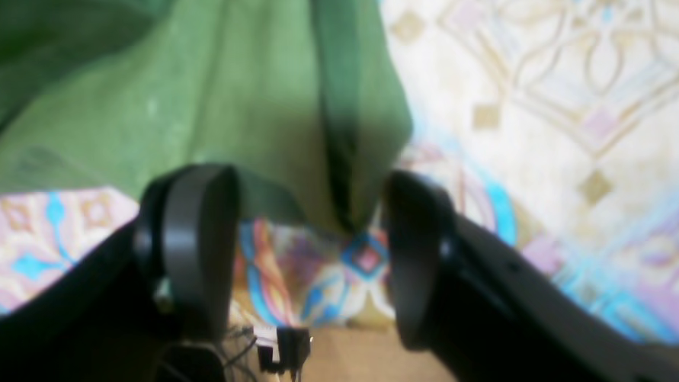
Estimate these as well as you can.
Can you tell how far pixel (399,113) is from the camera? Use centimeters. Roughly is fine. 12 centimeters
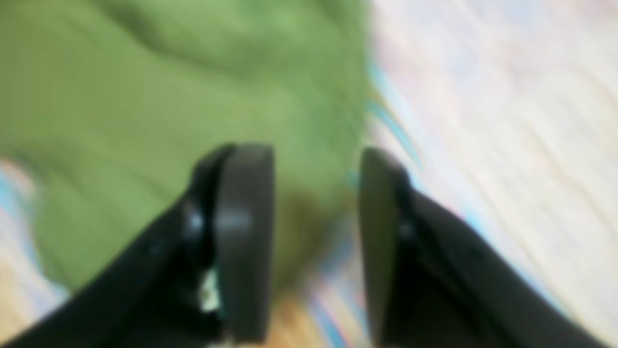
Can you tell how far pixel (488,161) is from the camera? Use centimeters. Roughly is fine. 20 centimeters
